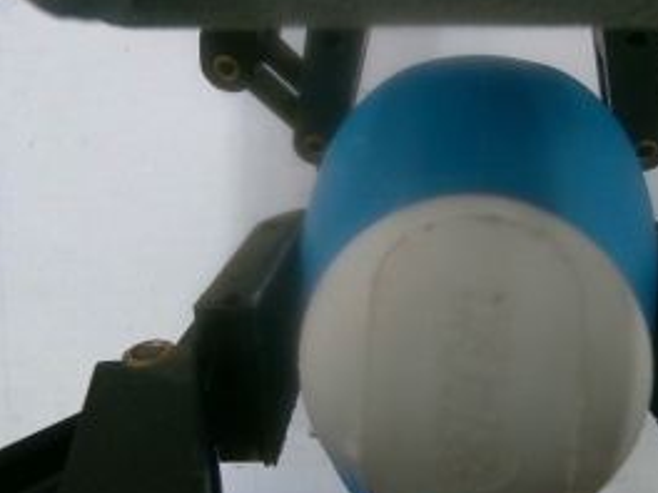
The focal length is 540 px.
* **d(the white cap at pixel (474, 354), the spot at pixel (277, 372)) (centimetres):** 3
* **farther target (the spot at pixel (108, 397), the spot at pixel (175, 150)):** spot at pixel (175, 150)
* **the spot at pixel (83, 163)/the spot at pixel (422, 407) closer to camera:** spot at pixel (422, 407)
